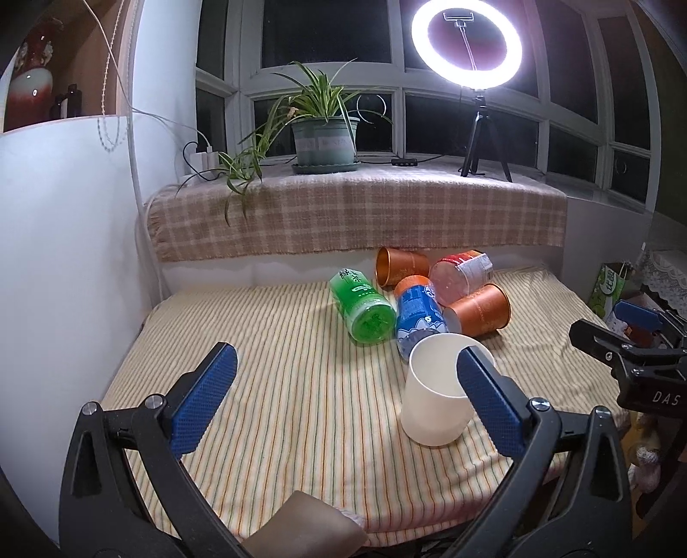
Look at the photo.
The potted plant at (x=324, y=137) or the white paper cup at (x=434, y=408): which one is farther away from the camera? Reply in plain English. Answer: Of the potted plant at (x=324, y=137) and the white paper cup at (x=434, y=408), the more remote from the camera is the potted plant.
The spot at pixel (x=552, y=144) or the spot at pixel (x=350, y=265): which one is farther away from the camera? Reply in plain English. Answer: Of the spot at pixel (x=552, y=144) and the spot at pixel (x=350, y=265), the more remote from the camera is the spot at pixel (x=552, y=144).
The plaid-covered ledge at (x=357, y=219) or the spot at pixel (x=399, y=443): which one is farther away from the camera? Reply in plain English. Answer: Of the plaid-covered ledge at (x=357, y=219) and the spot at pixel (x=399, y=443), the more remote from the camera is the plaid-covered ledge at (x=357, y=219).
